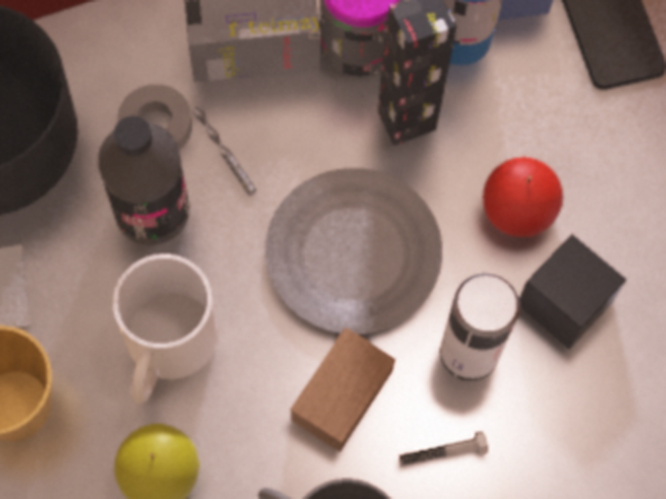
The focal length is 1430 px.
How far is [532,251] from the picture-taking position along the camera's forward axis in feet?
4.228

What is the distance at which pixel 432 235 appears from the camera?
1.277 meters

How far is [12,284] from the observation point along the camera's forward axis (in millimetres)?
1263

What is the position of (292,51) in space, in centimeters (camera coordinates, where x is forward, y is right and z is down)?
(131.1, -3.8, -18.2)

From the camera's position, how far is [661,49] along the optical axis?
4.452ft

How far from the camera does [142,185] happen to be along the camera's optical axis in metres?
1.173

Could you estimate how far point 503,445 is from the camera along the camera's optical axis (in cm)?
122.5

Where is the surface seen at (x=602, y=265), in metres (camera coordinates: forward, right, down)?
(1.220, 0.229, 0.013)

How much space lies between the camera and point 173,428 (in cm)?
117.7

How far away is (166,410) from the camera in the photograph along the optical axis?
48.42 inches

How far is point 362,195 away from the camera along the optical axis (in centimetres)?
129.5
